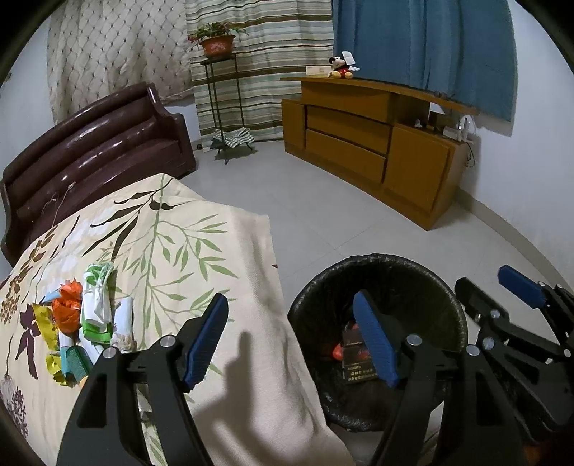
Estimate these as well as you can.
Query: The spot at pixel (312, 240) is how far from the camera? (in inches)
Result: About 42 in from the camera.
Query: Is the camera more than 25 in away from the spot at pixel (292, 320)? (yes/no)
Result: No.
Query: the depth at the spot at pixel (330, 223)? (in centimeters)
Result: The depth is 114 cm.
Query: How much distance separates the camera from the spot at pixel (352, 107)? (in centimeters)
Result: It's 102 cm away.
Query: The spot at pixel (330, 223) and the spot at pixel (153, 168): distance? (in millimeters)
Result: Around 1375 mm.
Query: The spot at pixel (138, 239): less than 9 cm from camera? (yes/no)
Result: No.
